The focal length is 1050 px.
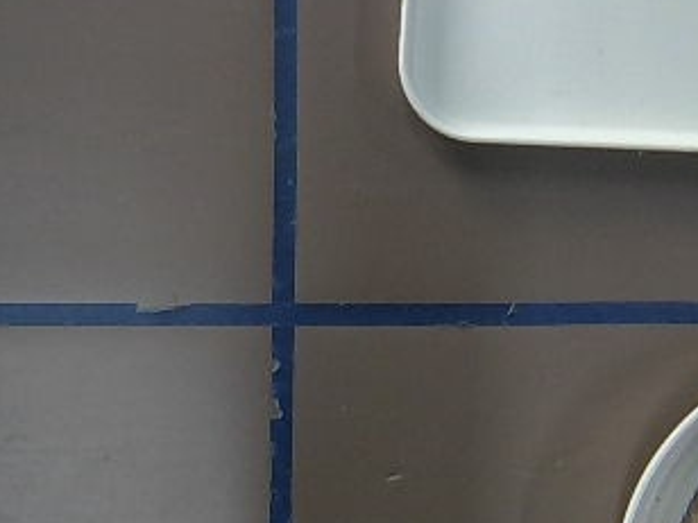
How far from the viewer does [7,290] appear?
448mm

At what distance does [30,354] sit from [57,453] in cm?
4.6

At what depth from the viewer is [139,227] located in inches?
17.85

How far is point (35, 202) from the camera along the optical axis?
1.468 feet

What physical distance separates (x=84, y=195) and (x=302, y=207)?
0.094 m

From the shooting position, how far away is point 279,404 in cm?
46.4

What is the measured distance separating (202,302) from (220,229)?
0.107ft

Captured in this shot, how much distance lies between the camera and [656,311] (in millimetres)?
481

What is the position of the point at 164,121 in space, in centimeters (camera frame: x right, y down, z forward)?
(-7.9, -6.0, 45.2)

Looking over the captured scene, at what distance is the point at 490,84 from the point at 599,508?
0.196m

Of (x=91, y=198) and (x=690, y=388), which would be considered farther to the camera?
(x=690, y=388)

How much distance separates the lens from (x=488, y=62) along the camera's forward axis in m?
0.465

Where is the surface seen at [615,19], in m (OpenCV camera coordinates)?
(0.111, -0.101, 0.471)

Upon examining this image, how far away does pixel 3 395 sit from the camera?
450mm

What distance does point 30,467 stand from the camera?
0.452m

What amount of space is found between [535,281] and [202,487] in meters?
0.174

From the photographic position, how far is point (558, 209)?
474mm

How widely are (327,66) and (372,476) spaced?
7.12 inches

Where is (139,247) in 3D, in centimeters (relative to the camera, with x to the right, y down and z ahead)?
(-9.1, -0.6, 45.4)
